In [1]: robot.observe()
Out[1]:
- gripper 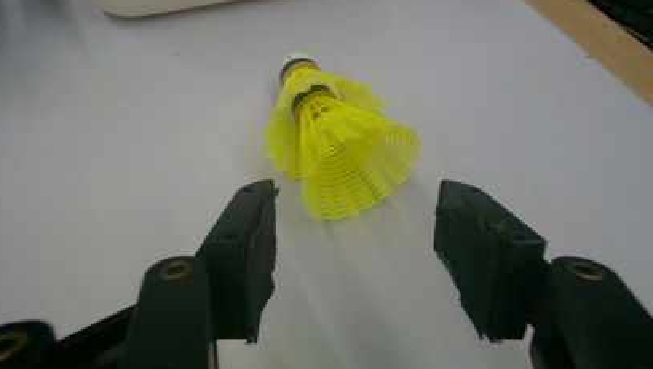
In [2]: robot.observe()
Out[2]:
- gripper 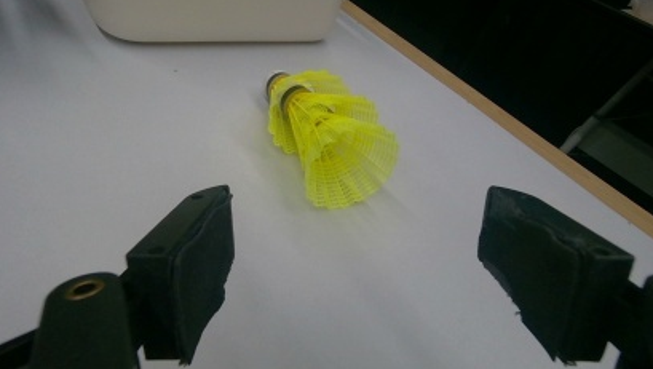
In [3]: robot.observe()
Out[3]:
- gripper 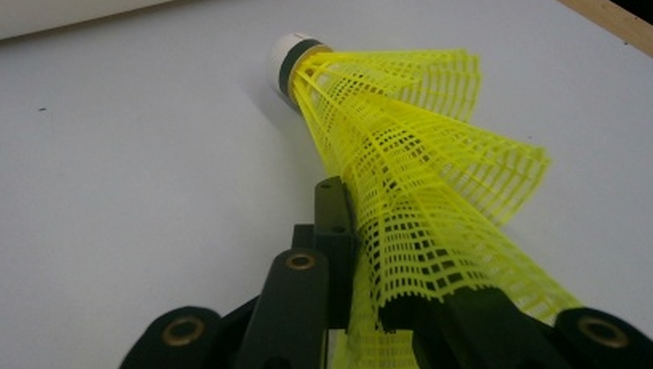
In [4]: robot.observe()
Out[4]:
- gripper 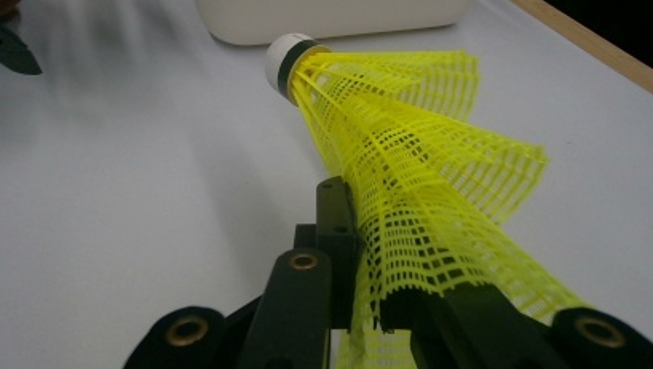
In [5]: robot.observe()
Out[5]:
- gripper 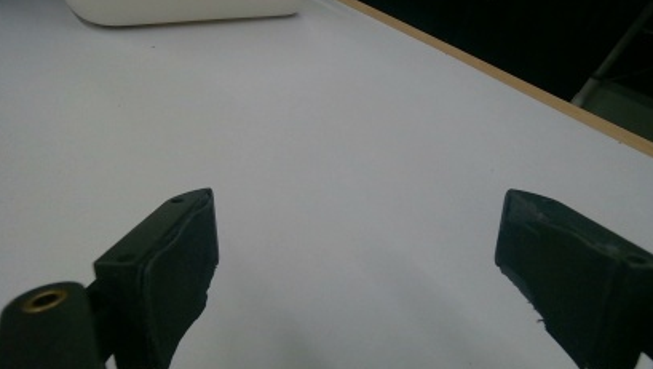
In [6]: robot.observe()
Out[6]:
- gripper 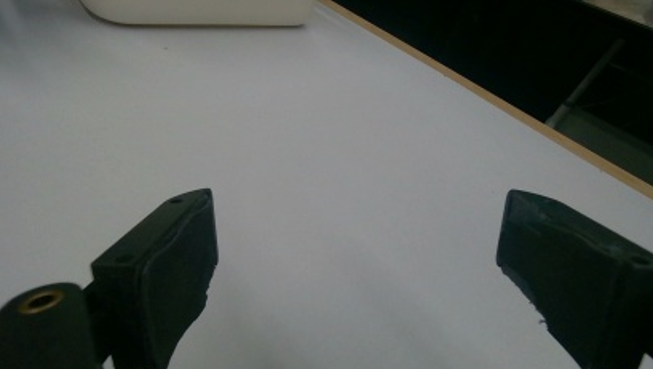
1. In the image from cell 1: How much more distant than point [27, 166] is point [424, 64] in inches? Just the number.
2.6
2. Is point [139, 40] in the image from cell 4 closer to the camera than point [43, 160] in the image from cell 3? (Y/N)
N
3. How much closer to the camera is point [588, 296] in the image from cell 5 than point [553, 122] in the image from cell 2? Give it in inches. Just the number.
53.1
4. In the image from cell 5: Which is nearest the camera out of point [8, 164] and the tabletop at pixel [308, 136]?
point [8, 164]
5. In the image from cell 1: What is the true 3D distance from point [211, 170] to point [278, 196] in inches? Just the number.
1.7
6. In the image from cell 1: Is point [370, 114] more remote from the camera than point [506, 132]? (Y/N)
N
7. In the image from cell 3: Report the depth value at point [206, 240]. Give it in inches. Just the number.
4.6
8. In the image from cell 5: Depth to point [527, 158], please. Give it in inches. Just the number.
10.8
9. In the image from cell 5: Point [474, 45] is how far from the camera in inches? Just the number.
54.3
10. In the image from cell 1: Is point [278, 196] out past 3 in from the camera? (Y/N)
Y
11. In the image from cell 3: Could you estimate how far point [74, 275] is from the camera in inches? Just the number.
4.1
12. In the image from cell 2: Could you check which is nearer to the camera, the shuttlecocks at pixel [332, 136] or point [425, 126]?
shuttlecocks at pixel [332, 136]
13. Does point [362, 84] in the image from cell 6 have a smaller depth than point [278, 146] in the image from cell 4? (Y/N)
N
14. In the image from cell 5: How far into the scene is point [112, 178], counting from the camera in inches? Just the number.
7.3
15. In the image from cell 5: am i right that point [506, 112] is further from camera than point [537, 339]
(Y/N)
Y
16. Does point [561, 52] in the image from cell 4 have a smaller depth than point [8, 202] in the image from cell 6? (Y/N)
N
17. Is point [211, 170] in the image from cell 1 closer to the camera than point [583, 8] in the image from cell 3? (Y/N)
Y
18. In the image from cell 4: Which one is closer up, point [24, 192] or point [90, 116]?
point [24, 192]
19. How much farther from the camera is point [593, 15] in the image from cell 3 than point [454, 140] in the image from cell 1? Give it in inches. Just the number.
1.5
